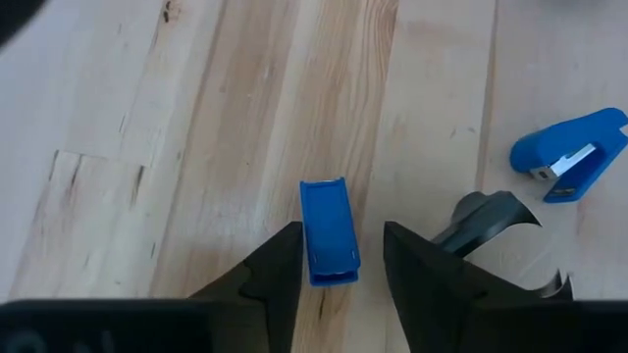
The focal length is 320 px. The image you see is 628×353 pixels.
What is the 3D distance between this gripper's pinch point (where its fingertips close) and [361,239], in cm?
2.1

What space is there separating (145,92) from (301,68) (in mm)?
68

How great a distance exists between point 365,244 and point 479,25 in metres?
0.110

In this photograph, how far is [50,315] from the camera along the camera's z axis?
3.5 centimetres

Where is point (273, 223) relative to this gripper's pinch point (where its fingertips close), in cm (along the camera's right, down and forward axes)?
(-2.7, -0.2, 1.9)

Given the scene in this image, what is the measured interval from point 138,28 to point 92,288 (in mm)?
111

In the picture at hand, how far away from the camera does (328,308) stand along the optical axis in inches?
4.88

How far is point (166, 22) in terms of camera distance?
0.140 m

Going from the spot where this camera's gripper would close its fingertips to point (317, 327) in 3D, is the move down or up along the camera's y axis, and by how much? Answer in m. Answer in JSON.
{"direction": "down", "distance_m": 0.038}

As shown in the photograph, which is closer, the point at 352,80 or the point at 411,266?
the point at 411,266

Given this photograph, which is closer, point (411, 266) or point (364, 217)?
point (411, 266)

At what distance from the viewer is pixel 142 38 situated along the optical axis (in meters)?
0.139

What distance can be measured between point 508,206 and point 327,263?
0.064 meters

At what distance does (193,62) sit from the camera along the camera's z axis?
0.137m

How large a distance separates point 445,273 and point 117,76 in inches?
5.80

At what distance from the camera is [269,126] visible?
5.27 inches

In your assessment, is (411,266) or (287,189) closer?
(411,266)

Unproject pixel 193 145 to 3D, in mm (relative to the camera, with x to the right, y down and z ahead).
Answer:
(-51, -14, 132)

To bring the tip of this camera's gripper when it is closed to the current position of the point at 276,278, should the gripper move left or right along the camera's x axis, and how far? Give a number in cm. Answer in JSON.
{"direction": "left", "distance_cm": 1.8}

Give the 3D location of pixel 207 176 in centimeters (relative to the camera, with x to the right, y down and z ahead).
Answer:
(-4.5, -0.1, 13.1)

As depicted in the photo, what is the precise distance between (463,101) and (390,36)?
43 millimetres

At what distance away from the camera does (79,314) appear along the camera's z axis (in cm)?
3.5

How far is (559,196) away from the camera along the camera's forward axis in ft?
0.409

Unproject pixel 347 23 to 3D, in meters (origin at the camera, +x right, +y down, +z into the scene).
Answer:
(0.014, -0.070, 0.141)

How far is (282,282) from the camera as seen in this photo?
0.070m
